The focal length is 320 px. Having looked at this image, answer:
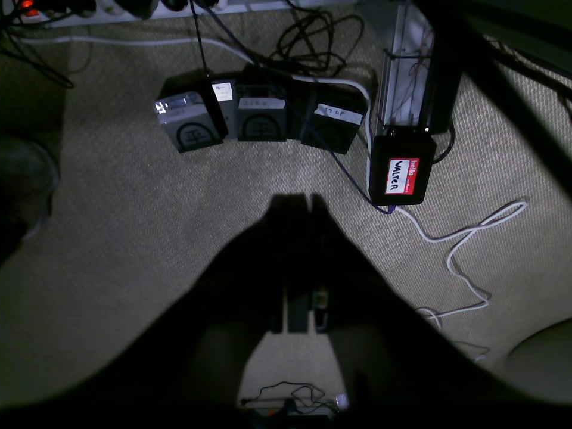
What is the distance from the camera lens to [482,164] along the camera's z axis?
0.585 meters

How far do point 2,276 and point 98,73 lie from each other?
0.608 metres

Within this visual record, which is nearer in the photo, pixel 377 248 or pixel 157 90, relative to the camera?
pixel 157 90

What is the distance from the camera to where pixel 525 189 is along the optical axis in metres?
0.607

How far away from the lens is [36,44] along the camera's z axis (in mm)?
496

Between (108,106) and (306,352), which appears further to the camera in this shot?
(306,352)

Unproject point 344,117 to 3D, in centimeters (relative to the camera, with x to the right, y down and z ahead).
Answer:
(9.6, -15.8, 52.7)

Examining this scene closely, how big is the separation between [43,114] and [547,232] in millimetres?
996

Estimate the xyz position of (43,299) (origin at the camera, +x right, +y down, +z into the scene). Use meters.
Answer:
(-0.624, 0.219, 0.837)

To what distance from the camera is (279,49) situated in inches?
19.05

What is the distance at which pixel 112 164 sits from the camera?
616mm

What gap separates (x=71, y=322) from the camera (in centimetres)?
88.2

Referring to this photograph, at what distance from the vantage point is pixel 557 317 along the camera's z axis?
2.681ft

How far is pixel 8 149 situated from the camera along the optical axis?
579 millimetres

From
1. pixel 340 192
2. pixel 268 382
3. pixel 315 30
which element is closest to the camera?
pixel 315 30

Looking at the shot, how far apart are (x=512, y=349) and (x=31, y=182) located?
125.9 cm

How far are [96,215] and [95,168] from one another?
11.9 centimetres

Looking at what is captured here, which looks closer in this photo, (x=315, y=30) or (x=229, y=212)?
(x=315, y=30)

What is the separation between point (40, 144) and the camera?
0.597m

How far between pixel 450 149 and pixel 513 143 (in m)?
0.106

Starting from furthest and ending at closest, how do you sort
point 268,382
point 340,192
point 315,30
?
point 268,382 > point 340,192 > point 315,30

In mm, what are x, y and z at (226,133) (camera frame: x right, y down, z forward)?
(-101, -137, 552)

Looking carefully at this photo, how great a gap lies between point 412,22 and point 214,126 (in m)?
0.321
